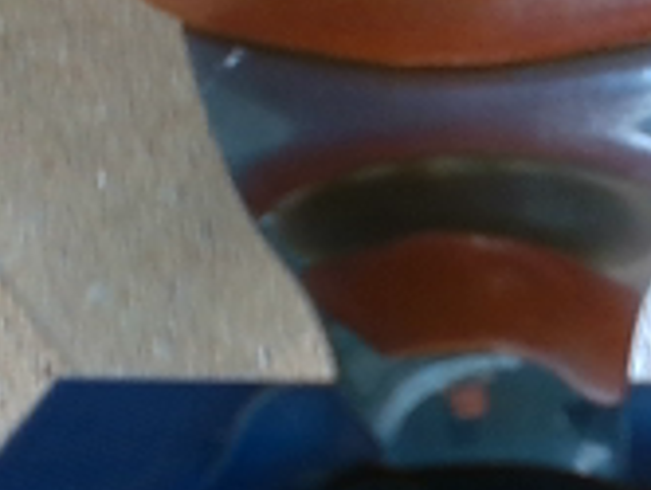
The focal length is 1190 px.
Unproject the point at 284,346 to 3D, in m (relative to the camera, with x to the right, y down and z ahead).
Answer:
(-0.009, 0.023, 0.267)

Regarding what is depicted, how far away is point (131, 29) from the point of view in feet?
0.904

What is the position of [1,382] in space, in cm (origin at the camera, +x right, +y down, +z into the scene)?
(-7.1, 3.0, 26.6)

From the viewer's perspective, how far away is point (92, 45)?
0.275 metres

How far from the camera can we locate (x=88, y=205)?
0.271 meters

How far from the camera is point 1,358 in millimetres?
266

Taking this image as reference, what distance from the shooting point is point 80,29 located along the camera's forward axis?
27.6 cm

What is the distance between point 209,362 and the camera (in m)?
0.266

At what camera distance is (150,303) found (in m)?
0.268

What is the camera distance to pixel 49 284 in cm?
26.9

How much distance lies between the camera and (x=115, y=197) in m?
0.271

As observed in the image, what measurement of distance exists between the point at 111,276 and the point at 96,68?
0.048m

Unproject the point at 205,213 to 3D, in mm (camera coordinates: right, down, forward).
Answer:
(-27, -7, 271)

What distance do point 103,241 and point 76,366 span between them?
0.029 meters
